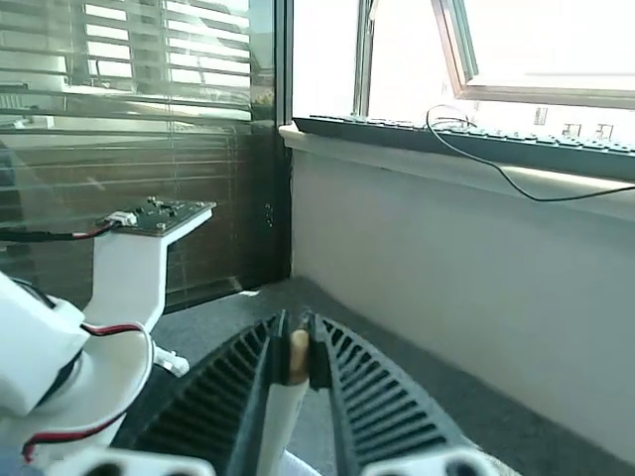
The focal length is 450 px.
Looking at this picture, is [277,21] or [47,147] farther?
[277,21]

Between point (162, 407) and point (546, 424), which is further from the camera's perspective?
point (546, 424)

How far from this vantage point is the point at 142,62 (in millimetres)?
605

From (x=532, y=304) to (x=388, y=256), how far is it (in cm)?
20.3

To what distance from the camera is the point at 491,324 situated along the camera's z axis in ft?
1.70

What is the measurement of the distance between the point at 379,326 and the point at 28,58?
1.847ft

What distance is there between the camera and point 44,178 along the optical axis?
569 mm

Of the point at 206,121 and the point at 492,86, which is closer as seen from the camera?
the point at 206,121

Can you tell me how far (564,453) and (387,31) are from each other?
0.71 meters

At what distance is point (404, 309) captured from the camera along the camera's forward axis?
2.034 feet

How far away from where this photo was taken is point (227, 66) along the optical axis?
0.68m

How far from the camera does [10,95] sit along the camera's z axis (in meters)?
0.53

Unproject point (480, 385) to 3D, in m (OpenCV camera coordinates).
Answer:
(0.181, 0.175, 0.535)

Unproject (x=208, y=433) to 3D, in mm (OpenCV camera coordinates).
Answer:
(-22, 36, 82)

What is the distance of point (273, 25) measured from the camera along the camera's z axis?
0.68m

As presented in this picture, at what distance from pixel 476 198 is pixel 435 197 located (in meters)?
0.06

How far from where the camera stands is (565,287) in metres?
0.44

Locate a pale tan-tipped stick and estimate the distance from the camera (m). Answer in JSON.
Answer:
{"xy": [295, 352], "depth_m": 0.123}
